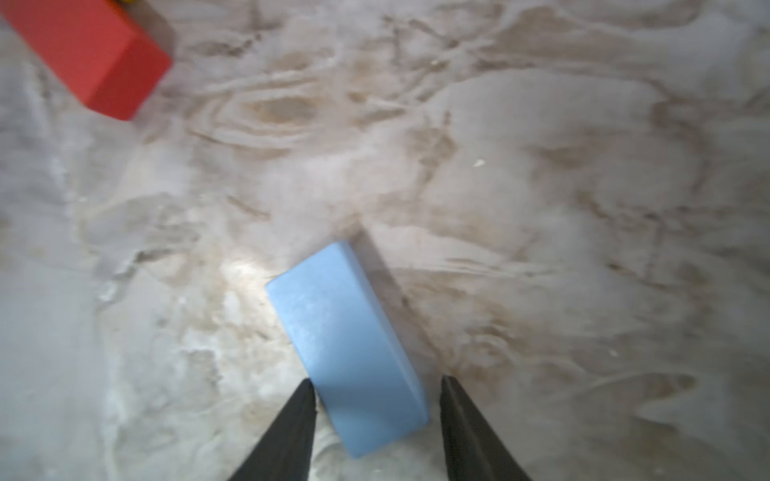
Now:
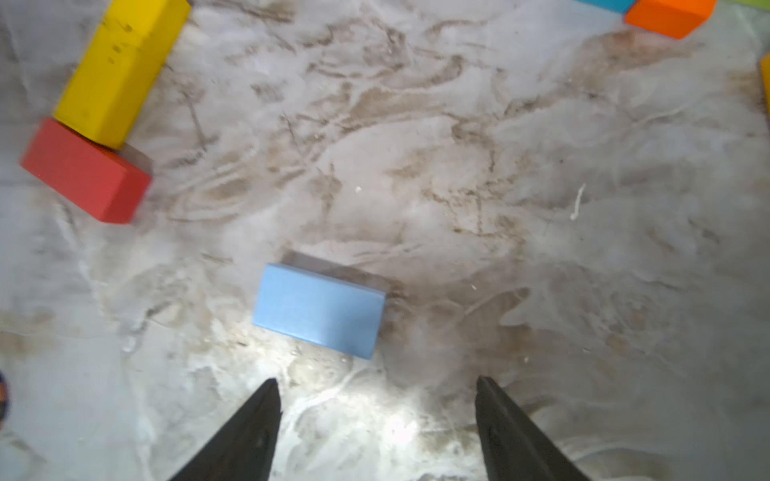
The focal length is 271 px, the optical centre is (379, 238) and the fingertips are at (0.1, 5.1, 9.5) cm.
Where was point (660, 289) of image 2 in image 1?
out of view
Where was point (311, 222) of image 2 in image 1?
[397, 193]
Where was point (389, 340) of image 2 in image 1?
[470, 390]
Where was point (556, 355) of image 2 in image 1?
[704, 477]
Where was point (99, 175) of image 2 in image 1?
[93, 32]
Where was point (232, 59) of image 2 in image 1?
out of view
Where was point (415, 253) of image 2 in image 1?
[540, 282]
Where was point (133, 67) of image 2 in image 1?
out of view
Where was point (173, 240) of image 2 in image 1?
[189, 163]
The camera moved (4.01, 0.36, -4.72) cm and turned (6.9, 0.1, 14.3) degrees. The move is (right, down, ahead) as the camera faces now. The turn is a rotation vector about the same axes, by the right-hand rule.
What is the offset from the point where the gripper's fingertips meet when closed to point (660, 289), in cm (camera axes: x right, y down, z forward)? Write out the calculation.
In image 1: out of view, so can't triangulate
Depth by eye ≈ 12.8 cm
Right of the camera ≈ 13.4 cm
Down from the camera ≈ 2.2 cm
From the fingertips = (right, down, depth) - fingertips = (13.4, 2.2, 12.8) - (0.1, 5.1, 9.5) = (13.3, -2.9, 3.3) cm
Would the fingertips close on that exact spot? no
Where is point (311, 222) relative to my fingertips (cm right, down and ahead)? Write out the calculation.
In image 1: (397, 193)
Lens distortion: small
With the camera's turn undone = (397, 193) rotated by (-6.9, -0.1, -14.3) degrees = (389, 223)
Parallax in x = 389 - 311 = 78 px
Pixels from centre = 389 - 379 = 10 px
Depth = (focal length · move right - pixels from centre · move ahead) / parallax = (271 · 4.01 - 10 · (-4.72)) / 78 = (1086.71 - (-47.2)) / 78 = 1133.91 / 78 = 14.5 cm
Right of the camera = (x - centre x) · depth / focal length = (311 - 379) · 14.5 / 271 = -3.6 cm
Down from the camera = (y - centre y) · depth / focal length = (222 - 238) · 14.5 / 271 = -0.9 cm
From the fingertips = (right, down, depth) - fingertips = (-3.6, -0.9, 14.5) - (0.1, 5.1, 9.5) = (-3.7, -6.0, 5.0) cm
Would the fingertips close on that exact spot? no
